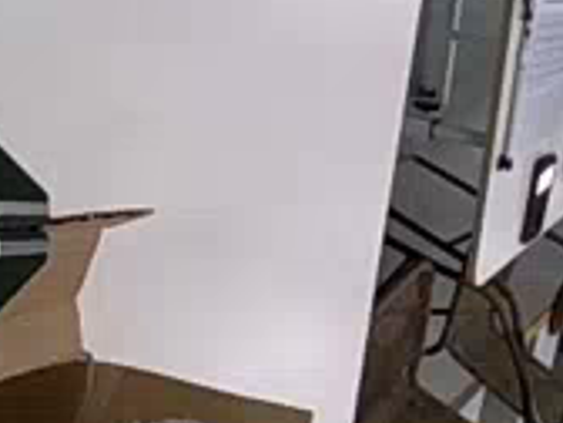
Relative to the camera, is the surface at 256,307 nearer than the surface at 477,142? Answer in JSON.
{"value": true}
Given the surface at 467,88 and the surface at 98,176, return the one farther from the camera. Answer in JSON.
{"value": "surface at 467,88"}
How far apart are the surface at 132,250 and the surface at 467,88 in real space, point to point in millimetres? Answer in JSON.
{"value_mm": 2504}
What depth would a depth sensor at the camera report for the surface at 132,250 in millimetres? Answer in JSON.
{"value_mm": 385}
Am I right that the surface at 209,48 is closer to the camera than the surface at 511,122, or not? Answer in JSON.
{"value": true}
how far is it the surface at 256,307 to the surface at 98,176
Give it in millimetres. Answer in JSON.
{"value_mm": 165}
